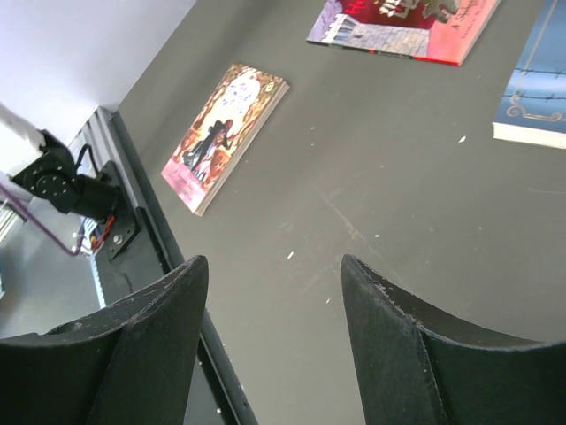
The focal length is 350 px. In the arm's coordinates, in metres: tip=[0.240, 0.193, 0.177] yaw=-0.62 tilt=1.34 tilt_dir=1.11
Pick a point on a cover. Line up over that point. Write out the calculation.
Cover: pixel (423, 30)
Going straight down, the gripper lands at: (388, 312)
Offset right in the picture ≈ 0.072 m
Offset up in the picture ≈ 0.260 m
Picture right, in the arm's axes = (cos(yaw), sin(yaw)) = (cos(-0.62), sin(-0.62)) = (0.814, -0.581)
Picture up, in the arm's axes = (-sin(yaw), cos(yaw)) = (0.581, 0.814)
Move = offset right × picture right + offset up × picture up = 0.072 × (0.814, -0.581) + 0.260 × (0.581, 0.814) = (0.210, 0.170) m
Target = tip + move = (0.240, 0.193) + (0.210, 0.170) = (0.450, 0.363) m
Distance to move = √(0.210² + 0.170²) = 0.270 m
Lined up before the move (within 0.02 m)? 0.270 ≥ 0.02, so no
